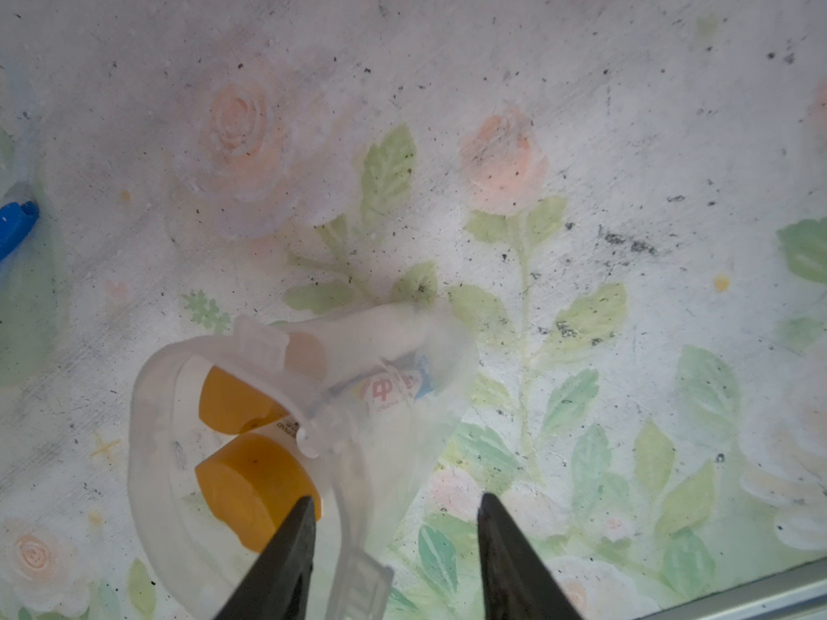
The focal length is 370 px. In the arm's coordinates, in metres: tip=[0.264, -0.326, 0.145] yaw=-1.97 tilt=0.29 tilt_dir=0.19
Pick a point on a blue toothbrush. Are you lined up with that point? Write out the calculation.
Blue toothbrush: pixel (0, 241)
Going straight down, the gripper lands at: (436, 349)
Gap right in the image ≈ -0.282 m
Gap up in the image ≈ 0.059 m
Image right, in the arm's axes = (cos(yaw), sin(yaw)) = (cos(-1.97), sin(-1.97)) = (-0.389, -0.921)
Image up, in the arm's axes = (-sin(yaw), cos(yaw)) = (0.921, -0.389)
Move = gap right × image right + gap up × image up = -0.282 × (-0.389, -0.921) + 0.059 × (0.921, -0.389) = (0.164, 0.237) m
Goal = tip + move = (0.264, -0.326) + (0.164, 0.237) = (0.428, -0.089) m
Distance to move = √(0.164² + 0.237²) = 0.288 m
Lined up (within 0.02 m)? 0.288 ≥ 0.02, so no
